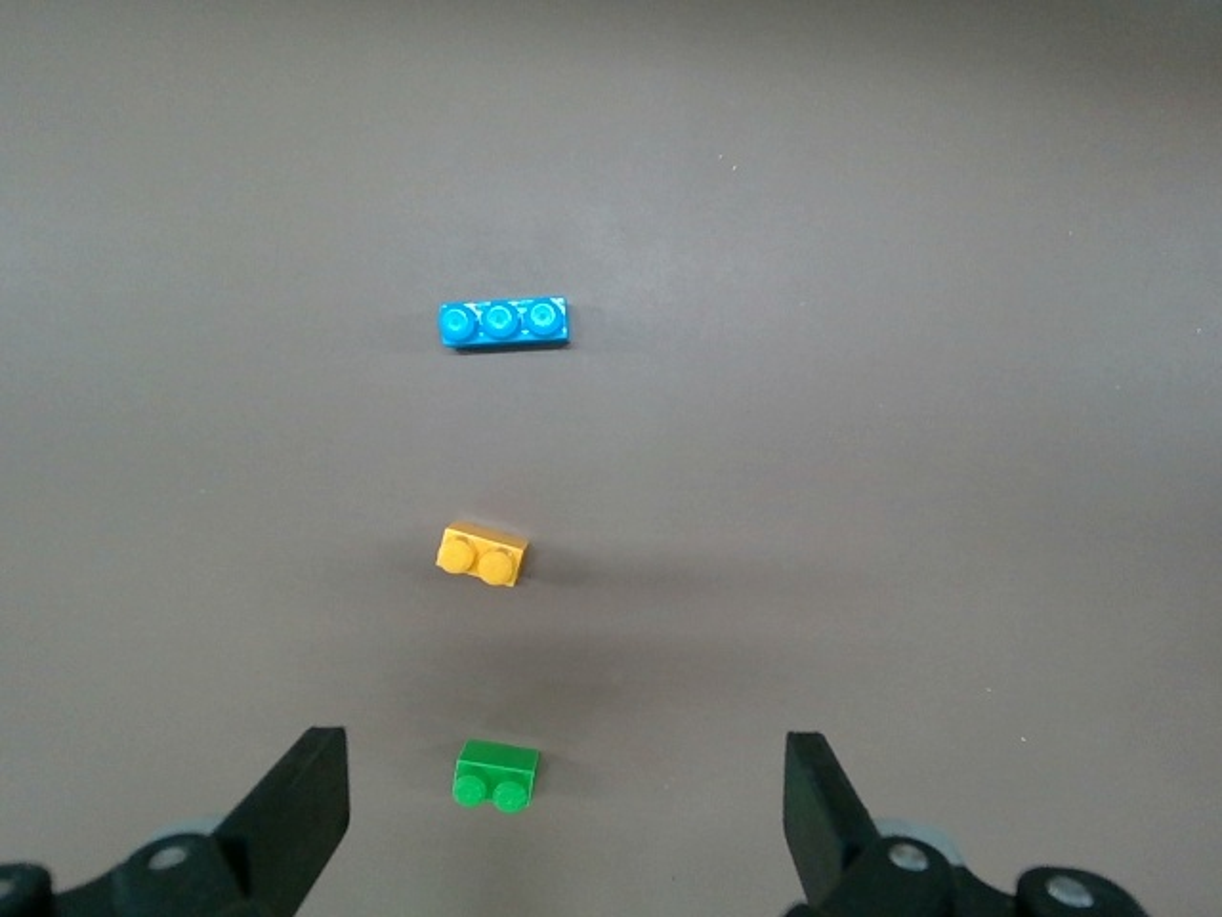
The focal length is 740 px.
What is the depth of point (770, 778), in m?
0.631
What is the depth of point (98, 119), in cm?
56.7
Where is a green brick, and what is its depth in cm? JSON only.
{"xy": [493, 772], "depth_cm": 58.5}
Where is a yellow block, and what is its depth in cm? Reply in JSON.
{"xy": [482, 553], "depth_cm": 56.5}
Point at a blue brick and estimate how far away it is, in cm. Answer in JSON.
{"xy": [499, 323], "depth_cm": 54.1}
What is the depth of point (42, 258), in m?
0.578
